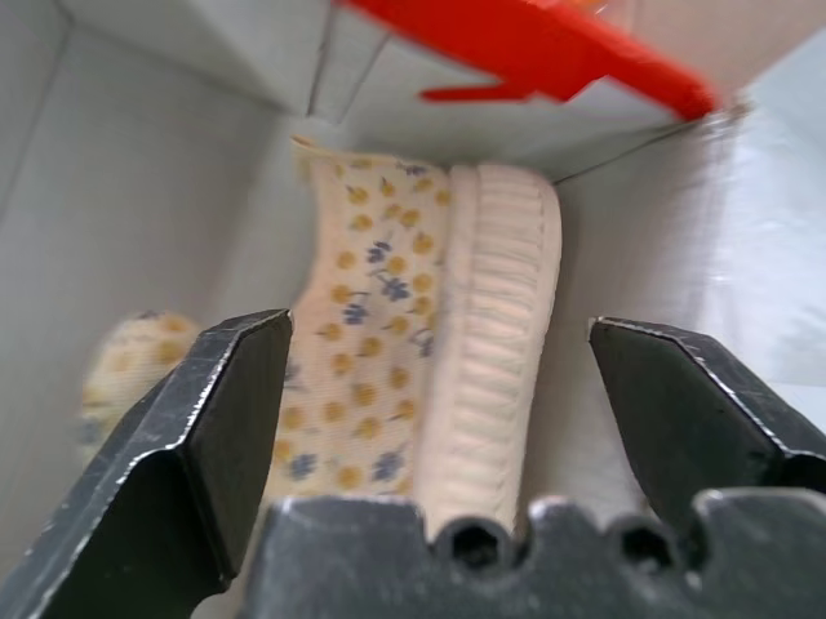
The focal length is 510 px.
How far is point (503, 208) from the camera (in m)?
0.15
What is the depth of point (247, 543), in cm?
7.1
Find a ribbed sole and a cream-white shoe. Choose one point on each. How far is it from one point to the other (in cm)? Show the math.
Ribbed sole: pixel (497, 323), depth: about 14.5 cm
Cream-white shoe: pixel (387, 323), depth: about 14.7 cm
Offset in the image plane: about 3.1 cm
Depth offset = 14.7 - 14.5 = 0.2 cm
Total distance = sqrt(offset in the image plane^2 + depth offset^2) = sqrt(3.1^2 + 0.2^2) = 3.1 cm
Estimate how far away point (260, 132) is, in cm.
18.2
